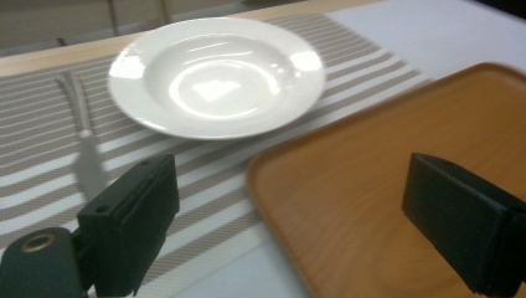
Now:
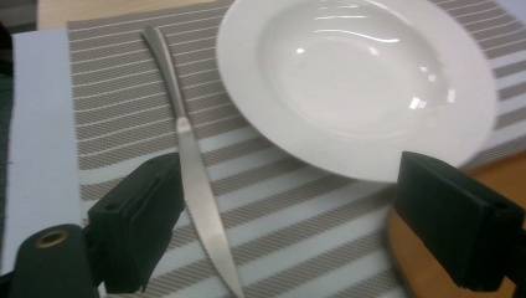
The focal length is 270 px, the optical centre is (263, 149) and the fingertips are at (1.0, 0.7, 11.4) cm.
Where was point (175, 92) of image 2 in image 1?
[81, 114]
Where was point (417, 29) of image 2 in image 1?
[260, 40]
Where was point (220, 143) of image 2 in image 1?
[117, 144]
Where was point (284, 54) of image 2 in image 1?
[169, 78]
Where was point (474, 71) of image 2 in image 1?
[308, 58]
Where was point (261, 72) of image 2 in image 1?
[149, 91]
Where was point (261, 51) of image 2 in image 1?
[147, 76]
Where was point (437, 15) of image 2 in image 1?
[271, 29]
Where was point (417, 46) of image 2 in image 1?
[265, 51]
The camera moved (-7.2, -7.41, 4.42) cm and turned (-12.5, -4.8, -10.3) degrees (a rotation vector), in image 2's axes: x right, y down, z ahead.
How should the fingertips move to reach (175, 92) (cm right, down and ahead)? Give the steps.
Same point in image 1: (81, 114)
Lens distortion: small
Without the rotation = (81, 114) rotated by (12.5, 4.8, 10.3) degrees = (116, 24)
Shift in y = 24 - 92 = -68 px
Pixels from centre = 24 - 149 = -125 px
Depth = (focal length × move down - pixels from centre × move ahead) / shift = (270 × (-7.41) - (-125) × 4.42) / (-68) = (-2000.7 - (-552.5)) / (-68) = -1448.2 / (-68) = 21.3 cm
Right of the camera = (x - centre x) × depth / focal length = (175 - 263) × 21.3 / 270 = -6.9 cm
Down from the camera = (y - centre y) × depth / focal length = (92 - 149) × 21.3 / 270 = -4.5 cm
From the fingertips = (right, down, depth) - fingertips = (-6.9, -4.5, 21.3) - (1.0, 0.7, 11.4) = (-7.9, -5.2, 9.9) cm
Would closing now pinch that exact spot? no
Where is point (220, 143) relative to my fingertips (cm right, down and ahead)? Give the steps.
Same point in image 1: (117, 144)
Lens distortion: small
Without the rotation = (117, 144) rotated by (12.5, 4.8, 10.3) degrees = (149, 61)
Shift in y = 61 - 143 = -82 px
Pixels from centre = 61 - 149 = -88 px
Depth = (focal length × move down - pixels from centre × move ahead) / shift = (270 × (-7.41) - (-88) × 4.42) / (-82) = (-2000.7 - (-388.96)) / (-82) = -1611.74 / (-82) = 19.7 cm
Right of the camera = (x - centre x) × depth / focal length = (220 - 263) × 19.7 / 270 = -3.1 cm
Down from the camera = (y - centre y) × depth / focal length = (143 - 149) × 19.7 / 270 = -0.4 cm
From the fingertips = (right, down, depth) - fingertips = (-3.1, -0.4, 19.7) - (1.0, 0.7, 11.4) = (-4.1, -1.1, 8.3) cm
Would closing now pinch that exact spot? no
